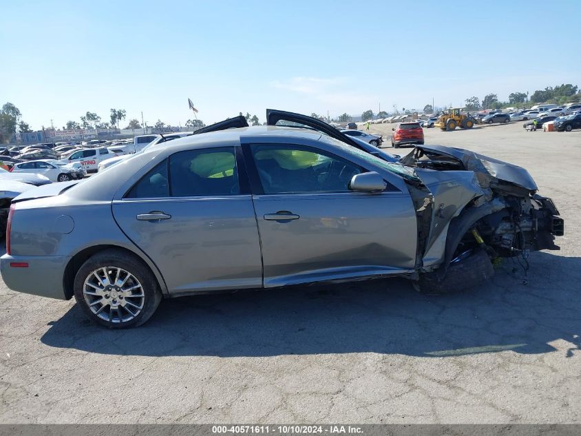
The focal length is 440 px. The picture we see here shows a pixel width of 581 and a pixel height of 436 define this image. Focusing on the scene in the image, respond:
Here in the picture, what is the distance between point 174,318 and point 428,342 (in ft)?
7.56

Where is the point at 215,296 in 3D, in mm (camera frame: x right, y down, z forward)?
(-796, 828, 4594)

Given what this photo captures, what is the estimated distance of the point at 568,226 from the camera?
6.49 m

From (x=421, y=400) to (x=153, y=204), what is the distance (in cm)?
260

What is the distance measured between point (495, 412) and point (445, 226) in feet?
6.10

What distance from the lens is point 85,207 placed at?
3.81 meters

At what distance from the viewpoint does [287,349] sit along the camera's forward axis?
3.49 metres

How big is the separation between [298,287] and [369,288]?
2.45 ft

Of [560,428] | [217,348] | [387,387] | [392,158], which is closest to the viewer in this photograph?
[560,428]

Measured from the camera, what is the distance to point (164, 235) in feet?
12.3

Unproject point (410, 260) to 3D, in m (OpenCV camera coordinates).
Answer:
(1.10, 0.39, 3.99)

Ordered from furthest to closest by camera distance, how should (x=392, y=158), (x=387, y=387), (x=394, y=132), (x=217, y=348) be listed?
1. (x=394, y=132)
2. (x=392, y=158)
3. (x=217, y=348)
4. (x=387, y=387)

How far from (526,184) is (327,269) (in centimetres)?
228

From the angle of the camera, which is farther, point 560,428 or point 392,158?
point 392,158

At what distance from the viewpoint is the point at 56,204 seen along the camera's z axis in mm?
3881

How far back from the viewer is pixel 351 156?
3980 mm

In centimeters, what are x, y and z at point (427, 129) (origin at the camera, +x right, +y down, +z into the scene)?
(1894, -1231, 6030)

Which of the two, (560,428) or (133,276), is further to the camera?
(133,276)

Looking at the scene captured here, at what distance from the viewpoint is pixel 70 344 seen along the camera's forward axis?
12.4ft

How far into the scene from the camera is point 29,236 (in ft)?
12.6

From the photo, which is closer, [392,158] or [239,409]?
[239,409]

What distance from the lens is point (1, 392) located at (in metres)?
3.15

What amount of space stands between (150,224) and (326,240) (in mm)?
1530
